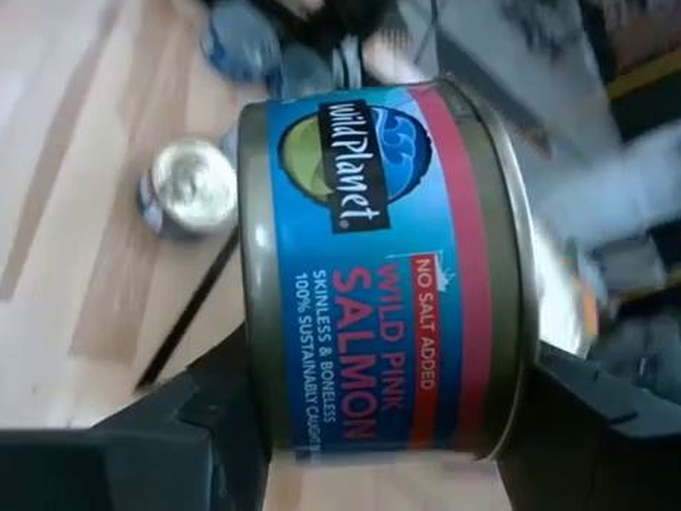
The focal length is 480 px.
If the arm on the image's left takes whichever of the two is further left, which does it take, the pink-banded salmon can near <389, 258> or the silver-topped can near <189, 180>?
The silver-topped can
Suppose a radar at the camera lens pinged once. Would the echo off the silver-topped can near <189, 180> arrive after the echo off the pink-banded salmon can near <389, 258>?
Yes
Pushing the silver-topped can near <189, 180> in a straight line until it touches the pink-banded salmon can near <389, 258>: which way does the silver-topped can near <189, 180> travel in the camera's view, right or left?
Right
